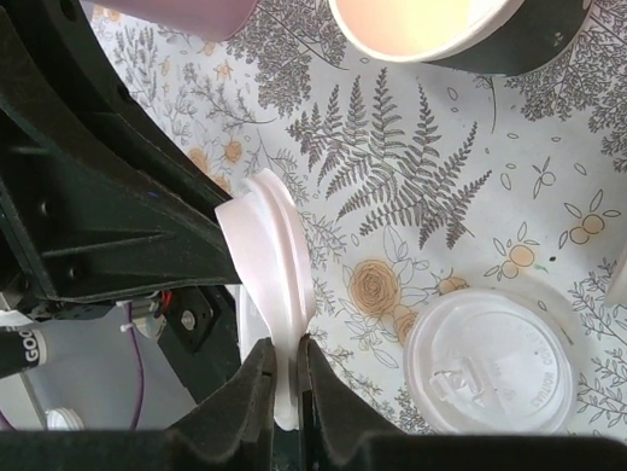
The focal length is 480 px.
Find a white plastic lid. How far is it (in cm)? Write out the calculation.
Location: (488, 368)
Endpoints: (404, 361), (570, 361)
Size in the image = 570 − 404 = 166 px
Real size ≈ 8.9 cm
Distance = focal length × real size ÷ size in the image = 480 × 8.9 ÷ 166 = 25.7 cm
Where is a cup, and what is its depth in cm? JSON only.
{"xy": [482, 33], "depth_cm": 15.7}
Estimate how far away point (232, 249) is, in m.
0.146
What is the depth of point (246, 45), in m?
0.374
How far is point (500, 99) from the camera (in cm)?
25.1
